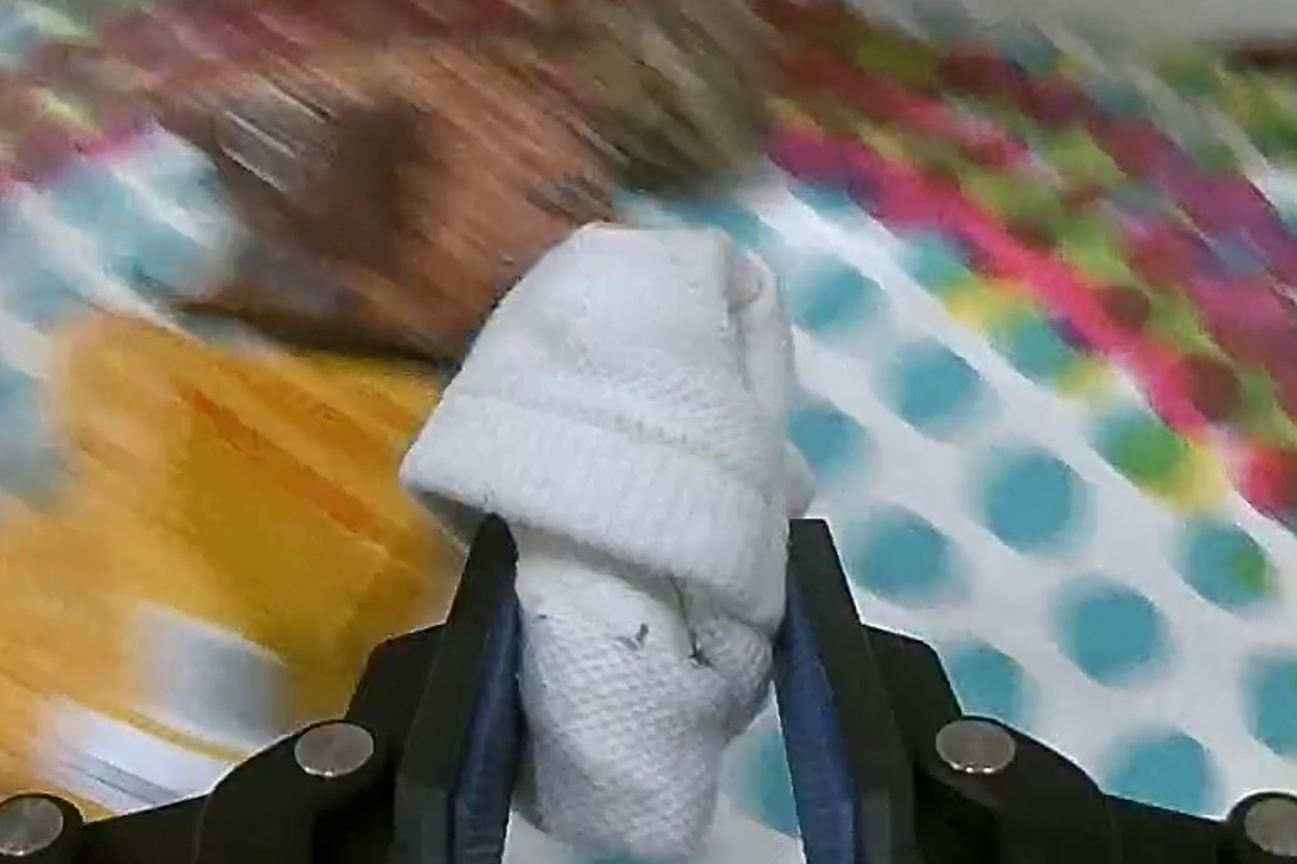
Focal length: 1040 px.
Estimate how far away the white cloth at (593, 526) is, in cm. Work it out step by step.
Real size ≈ 4.0 cm
Edge pixels: (408, 485), (783, 569)
Apparent size = sqrt((783 - 408)^2 + (569 - 485)^2) = 384 px
Depth = focal length * real size / apparent size = 1040 * 4.0 / 384 = 10.8 cm
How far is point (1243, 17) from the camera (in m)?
0.308
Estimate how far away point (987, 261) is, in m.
0.256
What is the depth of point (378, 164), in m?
0.220
